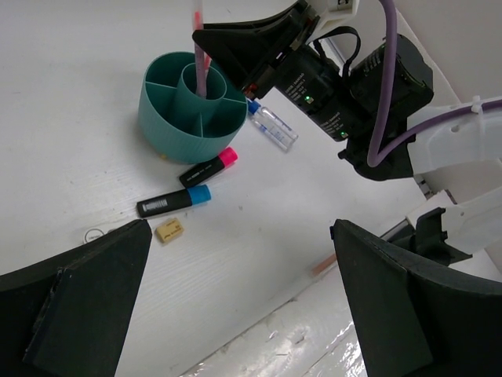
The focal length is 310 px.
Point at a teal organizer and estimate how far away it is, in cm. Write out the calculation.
Pixel: (171, 131)
Endpoints: (149, 66), (223, 149)
Apparent size = sqrt((223 - 149)**2 + (149 - 66)**2) = 111 px
Real size ~ 14.9 cm
Depth = focal length * real size / apparent size = 310 * 14.9 / 111 = 41.6 cm
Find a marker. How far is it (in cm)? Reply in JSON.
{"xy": [205, 170], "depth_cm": 47.1}
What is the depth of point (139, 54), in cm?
52.2
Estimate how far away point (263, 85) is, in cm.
32.9
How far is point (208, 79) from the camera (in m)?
0.430
